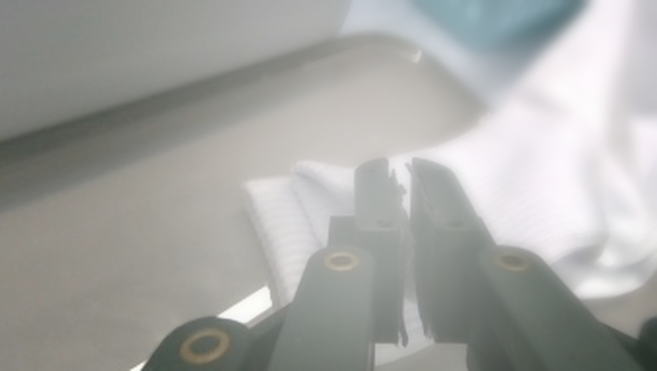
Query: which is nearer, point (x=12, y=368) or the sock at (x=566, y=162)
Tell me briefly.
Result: Point (x=12, y=368) is closer to the camera.
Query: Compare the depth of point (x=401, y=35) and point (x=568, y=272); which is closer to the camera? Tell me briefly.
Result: Pretty sure it's point (x=568, y=272).
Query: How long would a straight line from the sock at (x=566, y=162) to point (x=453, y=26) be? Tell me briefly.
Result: Straight line: 5.1 inches.
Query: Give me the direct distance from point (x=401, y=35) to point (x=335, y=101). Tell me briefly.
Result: My estimate is 2.9 inches.
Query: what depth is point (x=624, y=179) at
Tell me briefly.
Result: Estimated at 6.3 inches.
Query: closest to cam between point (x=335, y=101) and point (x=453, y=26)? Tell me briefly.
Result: That would be point (x=335, y=101).
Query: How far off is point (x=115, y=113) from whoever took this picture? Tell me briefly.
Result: Roughly 6.4 inches from the viewpoint.
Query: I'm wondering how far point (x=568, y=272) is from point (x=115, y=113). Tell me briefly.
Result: Looks like 6.9 inches.
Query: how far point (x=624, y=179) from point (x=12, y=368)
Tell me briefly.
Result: My estimate is 8.3 inches.
